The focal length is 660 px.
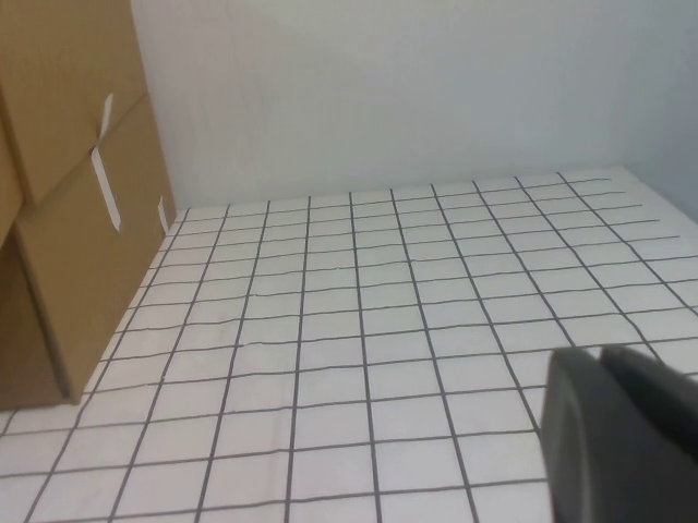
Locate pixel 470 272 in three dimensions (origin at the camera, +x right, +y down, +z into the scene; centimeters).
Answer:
(11.1, 0.4, 56.1)

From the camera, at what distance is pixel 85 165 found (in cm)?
48.4

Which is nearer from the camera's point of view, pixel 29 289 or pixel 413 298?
pixel 29 289

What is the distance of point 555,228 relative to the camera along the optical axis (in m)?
0.625

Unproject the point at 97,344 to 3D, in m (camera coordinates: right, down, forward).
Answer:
(-0.178, 0.056, 0.489)

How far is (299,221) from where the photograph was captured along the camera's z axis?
2.312 ft

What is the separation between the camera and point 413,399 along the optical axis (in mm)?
416

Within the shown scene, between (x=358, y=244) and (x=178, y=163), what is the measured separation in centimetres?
24.5

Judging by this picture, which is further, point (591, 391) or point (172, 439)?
point (172, 439)

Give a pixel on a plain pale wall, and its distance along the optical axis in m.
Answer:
(383, 99), 0.711 m

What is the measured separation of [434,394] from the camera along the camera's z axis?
0.418 meters

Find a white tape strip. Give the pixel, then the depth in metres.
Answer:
(107,190), 0.530 metres

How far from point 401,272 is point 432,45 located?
0.262m

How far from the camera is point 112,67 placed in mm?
564

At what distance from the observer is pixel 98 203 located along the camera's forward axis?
1.666 ft

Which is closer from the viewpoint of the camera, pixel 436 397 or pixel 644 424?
pixel 644 424

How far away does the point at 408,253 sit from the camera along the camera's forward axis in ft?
1.997

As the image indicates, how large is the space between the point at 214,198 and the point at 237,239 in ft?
0.356

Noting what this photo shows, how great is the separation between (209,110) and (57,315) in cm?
35.3
